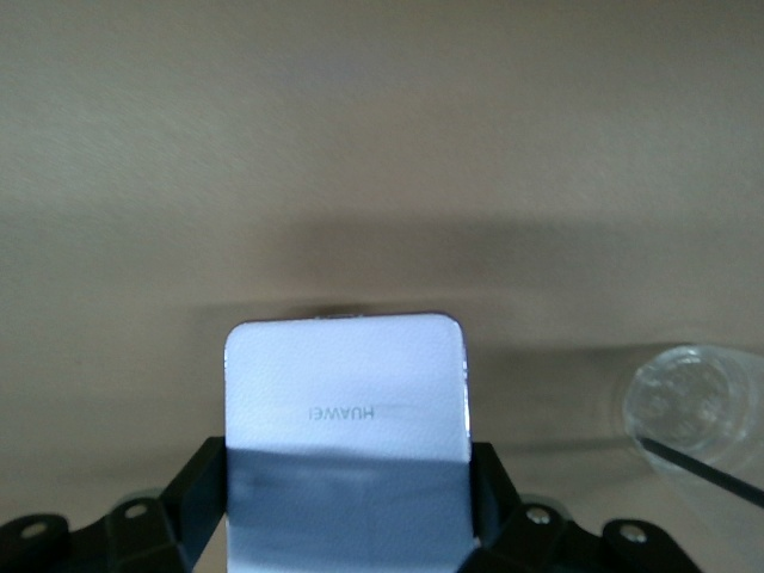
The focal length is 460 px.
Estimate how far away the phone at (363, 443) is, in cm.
14.1
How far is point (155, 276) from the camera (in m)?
0.184
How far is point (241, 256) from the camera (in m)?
0.186
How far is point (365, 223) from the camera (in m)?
0.189
